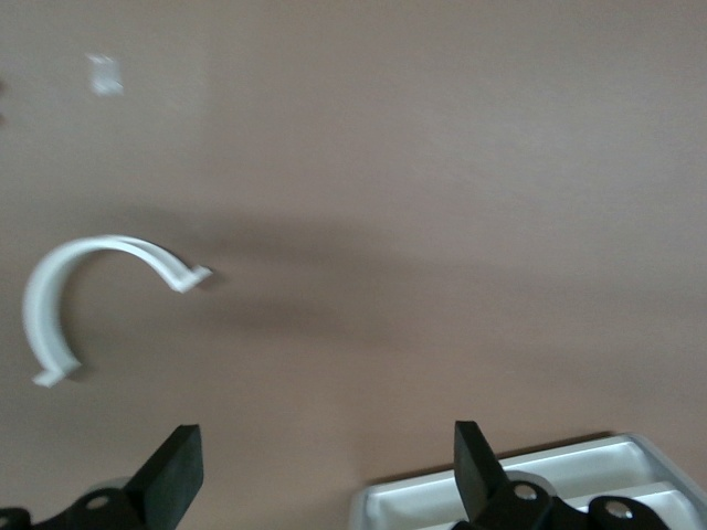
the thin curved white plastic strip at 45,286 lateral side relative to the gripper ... Left.
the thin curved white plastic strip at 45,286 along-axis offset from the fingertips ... 9.3in.
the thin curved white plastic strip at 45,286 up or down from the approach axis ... Up.
